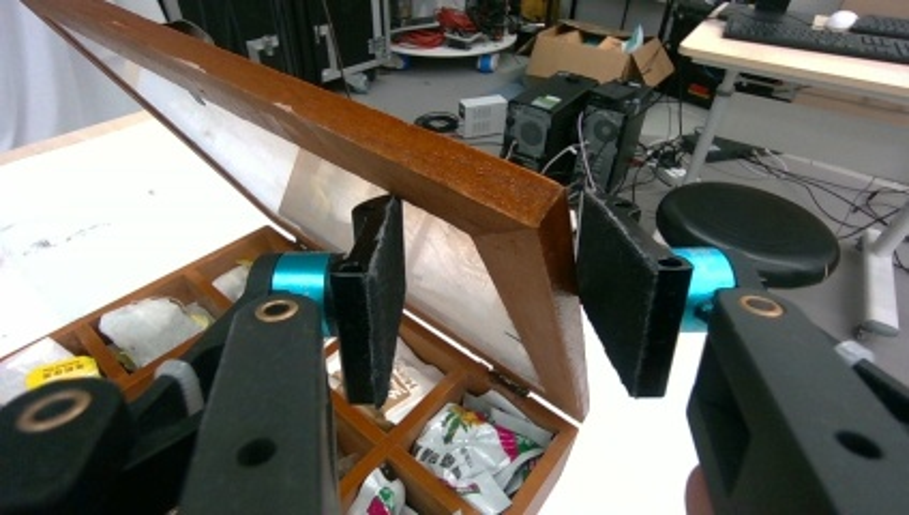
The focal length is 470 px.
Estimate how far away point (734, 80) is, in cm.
135.8
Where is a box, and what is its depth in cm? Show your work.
Pixel: (567, 50)
Edge pixels: (532, 47), (669, 59)
Span in pixels = sqrt((669 - 532)^2 + (59 - 47)^2) = 138 px
Actual span: about 68.2 cm
Depth = focal length * actual span / span in pixels = 470 * 68.2 / 138 = 232.3 cm
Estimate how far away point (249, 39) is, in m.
1.820
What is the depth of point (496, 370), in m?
0.247
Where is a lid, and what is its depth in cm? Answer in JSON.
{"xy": [479, 234], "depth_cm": 10.2}
